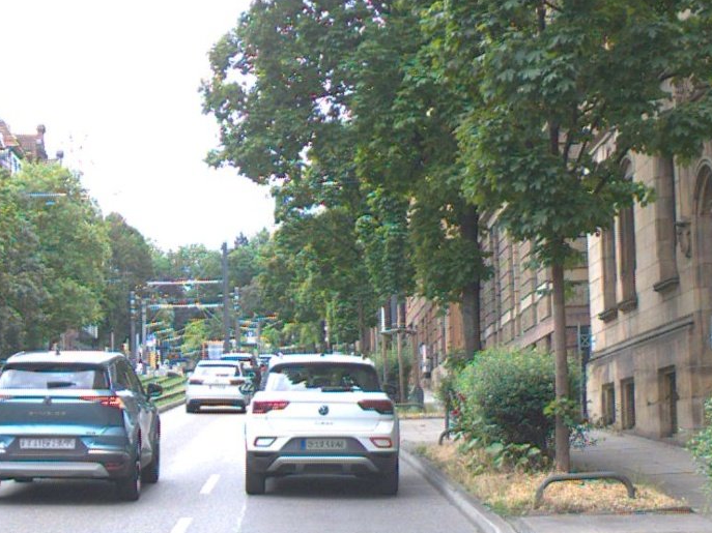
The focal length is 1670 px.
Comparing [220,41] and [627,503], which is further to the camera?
[220,41]

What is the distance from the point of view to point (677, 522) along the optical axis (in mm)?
14053

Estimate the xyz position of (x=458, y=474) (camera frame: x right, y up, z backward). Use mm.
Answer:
(1179, -2282, -19161)

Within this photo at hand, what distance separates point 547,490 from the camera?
48.8ft

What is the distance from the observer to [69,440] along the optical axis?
16.7 meters

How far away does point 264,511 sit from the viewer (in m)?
17.1

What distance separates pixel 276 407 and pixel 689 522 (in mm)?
5631

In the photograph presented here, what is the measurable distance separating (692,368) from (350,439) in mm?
6795

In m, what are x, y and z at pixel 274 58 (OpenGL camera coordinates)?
(-1.16, 2.80, -23.70)

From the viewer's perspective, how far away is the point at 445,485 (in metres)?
19.6

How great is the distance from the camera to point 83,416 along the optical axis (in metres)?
16.8

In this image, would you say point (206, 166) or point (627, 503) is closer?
point (627, 503)

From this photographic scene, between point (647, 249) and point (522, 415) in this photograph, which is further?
point (647, 249)

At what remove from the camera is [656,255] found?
25.5 m

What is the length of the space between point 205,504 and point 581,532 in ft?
17.9

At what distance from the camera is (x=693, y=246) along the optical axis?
2296 cm

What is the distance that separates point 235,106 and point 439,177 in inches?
178

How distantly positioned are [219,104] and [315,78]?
1706mm

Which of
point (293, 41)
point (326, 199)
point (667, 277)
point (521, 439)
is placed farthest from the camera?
point (326, 199)

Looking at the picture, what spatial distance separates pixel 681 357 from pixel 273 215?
85.2 feet

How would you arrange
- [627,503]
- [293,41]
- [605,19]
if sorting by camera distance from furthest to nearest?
[293,41] > [605,19] > [627,503]

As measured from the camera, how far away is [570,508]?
48.3 ft

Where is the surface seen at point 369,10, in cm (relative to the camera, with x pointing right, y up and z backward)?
(19, 358, -2477)
